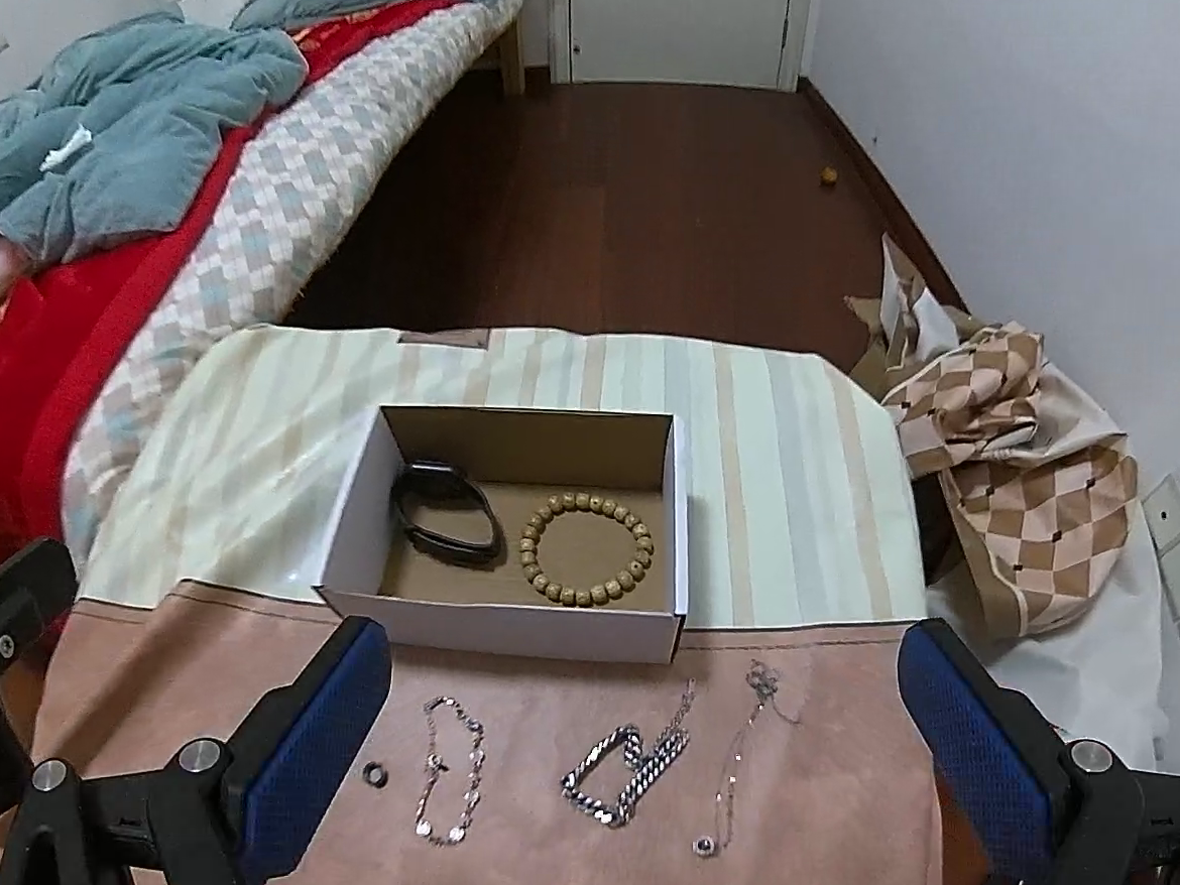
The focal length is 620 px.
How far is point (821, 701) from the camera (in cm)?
31.2
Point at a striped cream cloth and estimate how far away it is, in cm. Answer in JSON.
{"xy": [796, 477], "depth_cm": 40.4}
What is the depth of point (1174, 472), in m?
0.588
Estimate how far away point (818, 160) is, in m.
1.700
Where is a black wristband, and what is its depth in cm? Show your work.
Location: (432, 482)
Endpoints: (415, 462), (474, 566)
Size in the image = sqrt((474 - 415)^2 + (566 - 462)^2) = 120 px
Physical size ≈ 7.2 cm
Distance = focal length * physical size / size in the image = 620 * 7.2 / 120 = 37.2 cm
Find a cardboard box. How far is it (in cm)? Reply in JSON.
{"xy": [521, 455], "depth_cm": 37.0}
